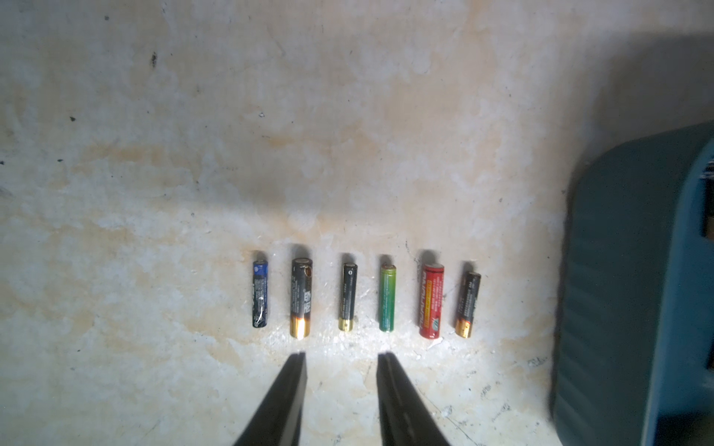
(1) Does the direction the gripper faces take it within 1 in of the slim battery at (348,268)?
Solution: yep
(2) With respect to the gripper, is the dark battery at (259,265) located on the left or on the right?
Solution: left
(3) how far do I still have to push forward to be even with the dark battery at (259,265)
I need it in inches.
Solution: 2.8 in
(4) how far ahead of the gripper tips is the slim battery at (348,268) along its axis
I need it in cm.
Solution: 7.3 cm
